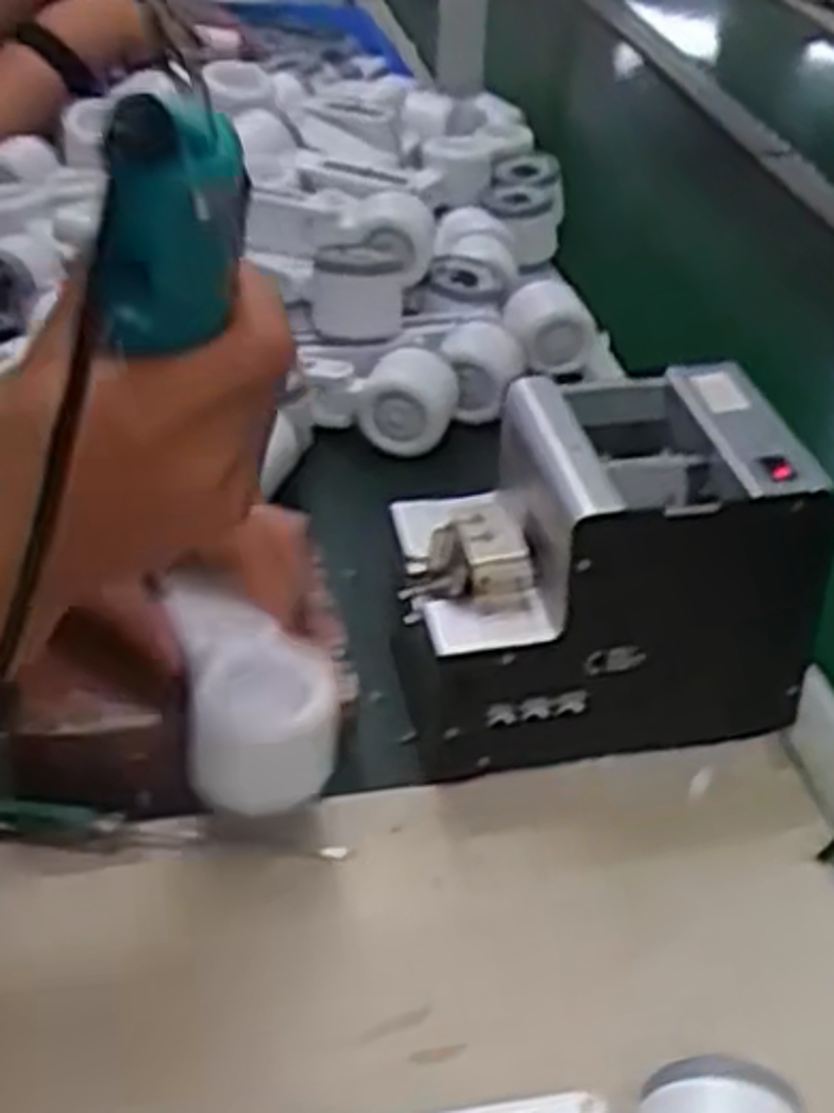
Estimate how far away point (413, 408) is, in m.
0.842
